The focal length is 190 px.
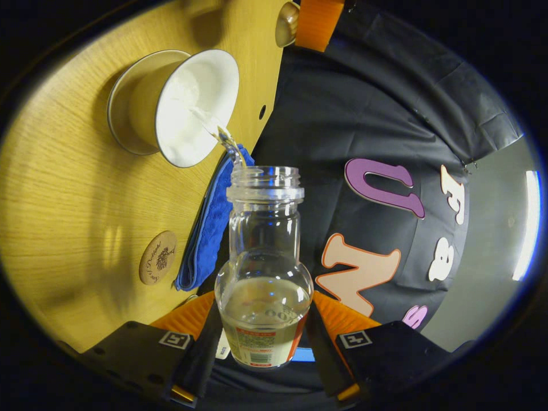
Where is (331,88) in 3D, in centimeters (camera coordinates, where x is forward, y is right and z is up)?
(61.0, 25.9, 58.2)

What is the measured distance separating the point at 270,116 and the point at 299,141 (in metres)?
0.173

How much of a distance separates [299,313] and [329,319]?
20 millimetres

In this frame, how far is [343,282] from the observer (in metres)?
0.515

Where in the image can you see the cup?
(194, 107)

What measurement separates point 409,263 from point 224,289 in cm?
75.6

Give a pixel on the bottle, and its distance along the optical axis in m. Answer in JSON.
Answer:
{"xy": [264, 285], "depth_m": 0.084}

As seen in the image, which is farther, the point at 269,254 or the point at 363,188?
the point at 363,188

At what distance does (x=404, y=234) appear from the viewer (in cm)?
55.7

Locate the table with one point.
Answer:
(72,188)

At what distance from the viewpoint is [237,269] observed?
89 millimetres

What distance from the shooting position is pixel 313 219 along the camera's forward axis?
1.828 feet

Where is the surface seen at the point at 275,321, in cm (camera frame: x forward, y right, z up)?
(7.7, 0.1, -6.9)

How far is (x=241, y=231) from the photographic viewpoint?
8.8 centimetres

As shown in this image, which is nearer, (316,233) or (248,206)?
(248,206)

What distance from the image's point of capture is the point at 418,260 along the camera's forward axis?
0.547 m

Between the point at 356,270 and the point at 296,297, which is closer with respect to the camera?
the point at 296,297

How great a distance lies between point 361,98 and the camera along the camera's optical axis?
0.612 meters

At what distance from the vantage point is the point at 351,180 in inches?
22.53

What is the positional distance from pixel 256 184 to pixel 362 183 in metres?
0.582
